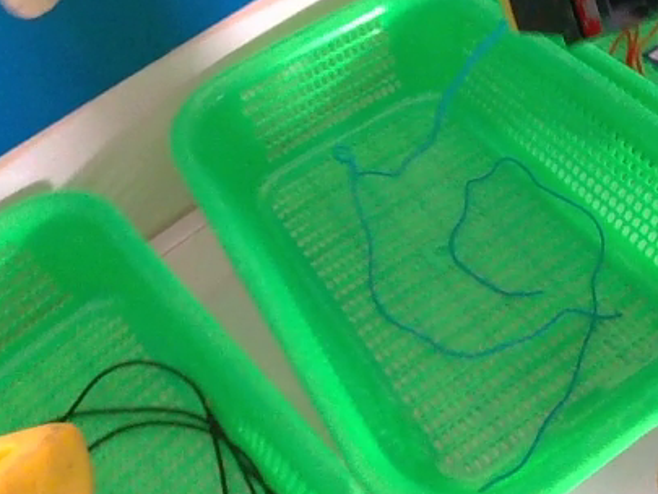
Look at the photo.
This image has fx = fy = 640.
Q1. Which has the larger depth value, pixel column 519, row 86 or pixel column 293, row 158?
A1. pixel column 293, row 158

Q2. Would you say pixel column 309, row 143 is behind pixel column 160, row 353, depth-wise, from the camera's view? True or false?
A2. true

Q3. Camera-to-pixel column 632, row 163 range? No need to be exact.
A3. roughly 40 cm

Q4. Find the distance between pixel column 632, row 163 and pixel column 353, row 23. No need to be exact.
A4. roughly 24 cm

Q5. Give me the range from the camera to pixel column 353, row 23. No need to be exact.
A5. roughly 51 cm

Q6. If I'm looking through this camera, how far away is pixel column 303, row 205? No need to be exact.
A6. roughly 52 cm

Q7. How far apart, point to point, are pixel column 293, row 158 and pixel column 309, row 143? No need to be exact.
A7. roughly 2 cm

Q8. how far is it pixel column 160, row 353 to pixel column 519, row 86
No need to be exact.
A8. roughly 33 cm

